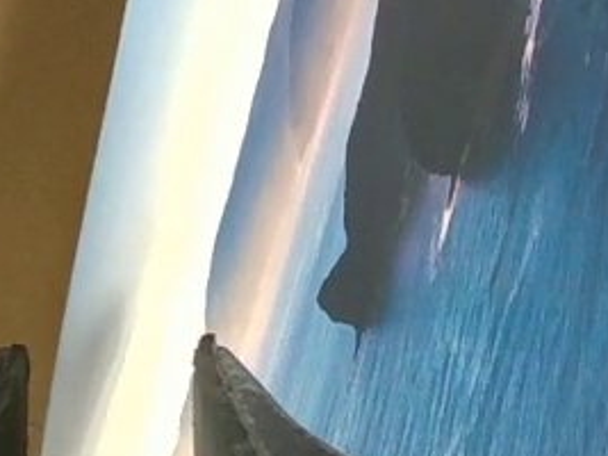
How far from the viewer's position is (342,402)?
29.6 cm

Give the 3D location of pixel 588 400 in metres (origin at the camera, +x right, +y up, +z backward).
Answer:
(0.100, -0.062, -0.377)

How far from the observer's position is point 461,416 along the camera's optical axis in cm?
33.5

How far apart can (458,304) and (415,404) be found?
3.6 centimetres

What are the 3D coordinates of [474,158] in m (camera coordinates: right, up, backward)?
(0.053, 0.022, -0.331)

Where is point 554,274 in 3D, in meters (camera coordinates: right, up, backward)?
(0.084, -0.017, -0.361)

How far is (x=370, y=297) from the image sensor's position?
0.303m

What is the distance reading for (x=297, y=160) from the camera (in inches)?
11.07

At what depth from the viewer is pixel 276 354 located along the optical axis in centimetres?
28.0

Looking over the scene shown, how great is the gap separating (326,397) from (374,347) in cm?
2.3

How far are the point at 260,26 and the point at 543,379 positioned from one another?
0.169m

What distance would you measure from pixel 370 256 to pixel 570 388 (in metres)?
0.112

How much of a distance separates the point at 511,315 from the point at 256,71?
0.134m

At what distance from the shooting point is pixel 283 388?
0.925 ft

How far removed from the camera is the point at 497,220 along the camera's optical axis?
1.116 feet

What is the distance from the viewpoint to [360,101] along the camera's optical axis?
29.7 cm

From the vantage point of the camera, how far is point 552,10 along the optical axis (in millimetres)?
353
